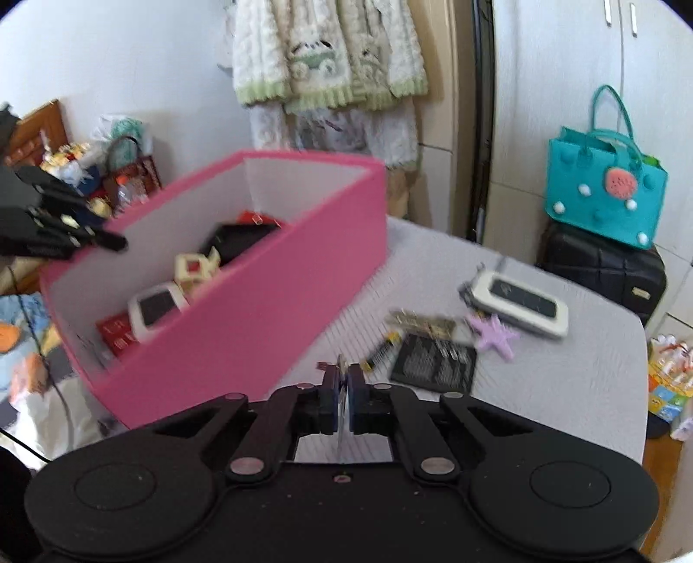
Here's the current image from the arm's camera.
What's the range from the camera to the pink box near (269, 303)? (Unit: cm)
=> 20.7 cm
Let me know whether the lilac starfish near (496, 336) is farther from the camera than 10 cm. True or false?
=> true
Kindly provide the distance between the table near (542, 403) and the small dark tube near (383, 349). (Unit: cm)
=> 13.8 cm
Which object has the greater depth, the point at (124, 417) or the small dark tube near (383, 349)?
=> the small dark tube near (383, 349)
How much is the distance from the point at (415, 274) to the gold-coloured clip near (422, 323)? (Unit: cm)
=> 7.3 cm
